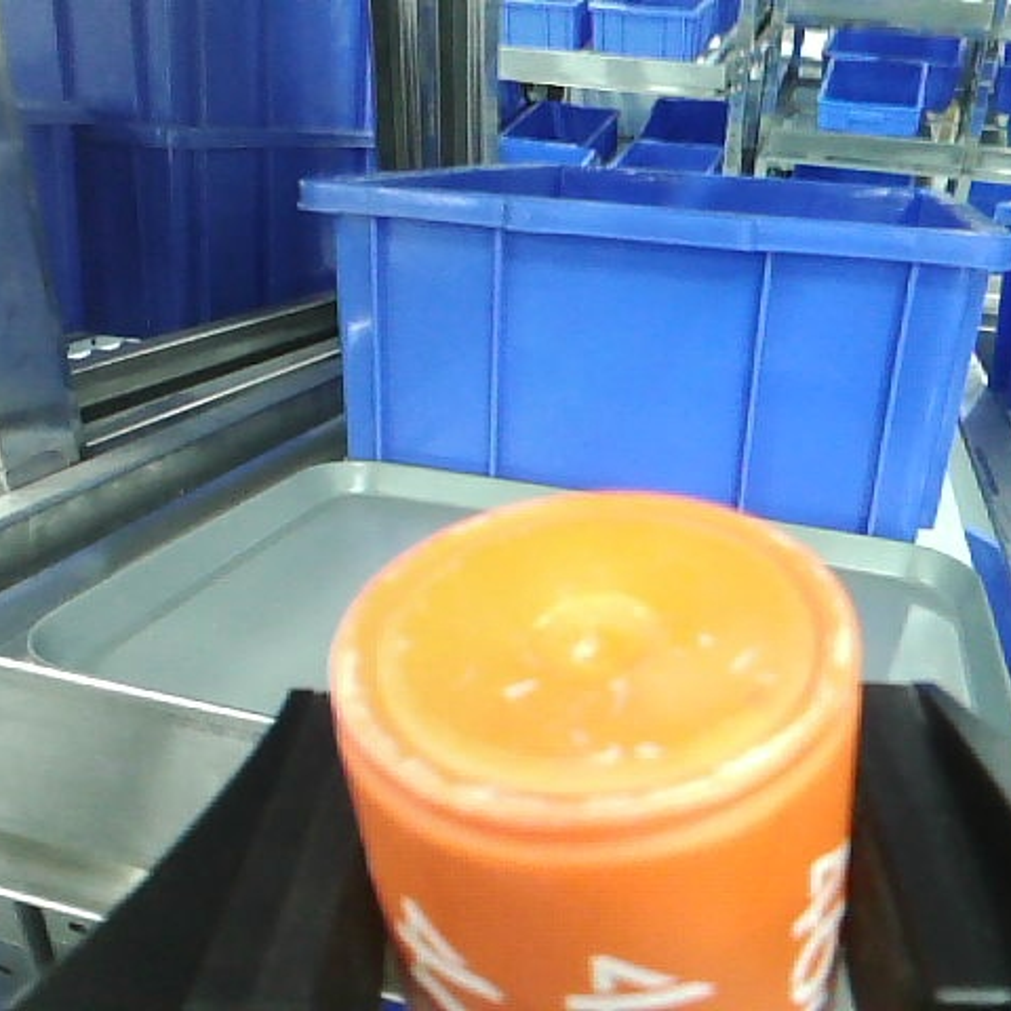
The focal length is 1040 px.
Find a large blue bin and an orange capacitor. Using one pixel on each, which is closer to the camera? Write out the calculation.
Large blue bin: pixel (643, 335), depth ≈ 53.1 cm
Orange capacitor: pixel (595, 675), depth ≈ 8.5 cm
Depths: 8.5 < 53.1
Answer: orange capacitor
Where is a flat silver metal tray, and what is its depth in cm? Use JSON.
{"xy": [182, 590], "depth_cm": 44.7}
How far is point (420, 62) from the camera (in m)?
0.935
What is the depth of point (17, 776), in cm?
35.7
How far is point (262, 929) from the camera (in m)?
0.080
